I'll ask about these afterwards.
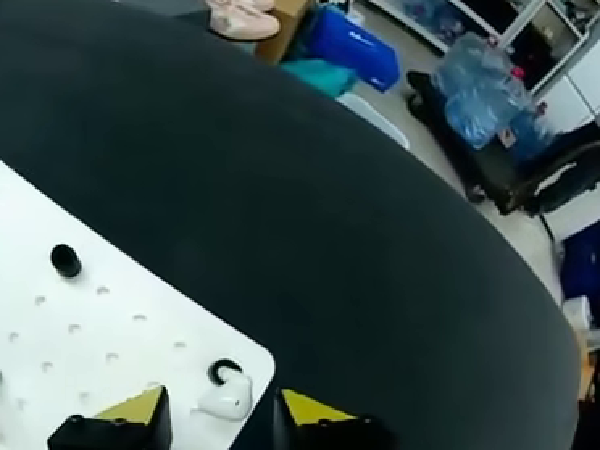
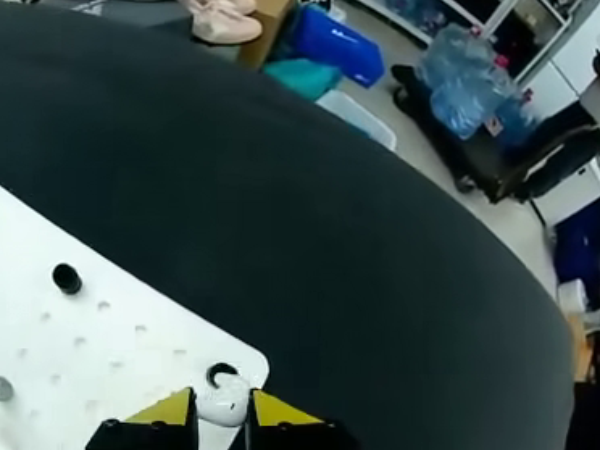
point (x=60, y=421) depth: 96mm
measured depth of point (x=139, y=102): 195mm
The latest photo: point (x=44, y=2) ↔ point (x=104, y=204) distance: 558mm
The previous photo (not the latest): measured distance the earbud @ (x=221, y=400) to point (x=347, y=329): 88mm
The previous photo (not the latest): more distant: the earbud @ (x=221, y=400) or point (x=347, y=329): point (x=347, y=329)
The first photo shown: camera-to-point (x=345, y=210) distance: 202mm
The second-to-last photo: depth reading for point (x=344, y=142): 231mm
